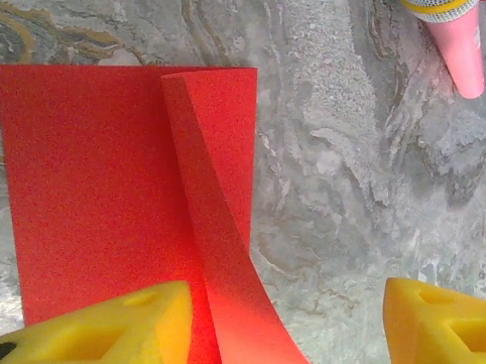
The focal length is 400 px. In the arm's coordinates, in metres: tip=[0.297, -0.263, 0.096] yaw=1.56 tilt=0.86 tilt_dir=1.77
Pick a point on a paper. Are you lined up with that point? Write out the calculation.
Paper: pixel (94, 193)
Spot straight below the gripper: (126, 209)
Gap right in the picture ≈ -0.010 m
Gap up in the picture ≈ 0.009 m
Picture right, in the arm's axes = (cos(yaw), sin(yaw)) = (cos(1.56), sin(1.56)) = (0.011, 1.000)
Picture up, in the arm's axes = (-sin(yaw), cos(yaw)) = (-1.000, 0.011)
Move = gap right · picture right + gap up · picture up = -0.010 · (0.011, 1.000) + 0.009 · (-1.000, 0.011) = (-0.009, -0.010) m
Target = tip + move = (0.297, -0.263) + (-0.009, -0.010) = (0.288, -0.273) m
Distance to move = √((-0.009)² + (-0.010)²) = 0.013 m
Lined up (within 0.02 m)? 0.013 < 0.02, so yes
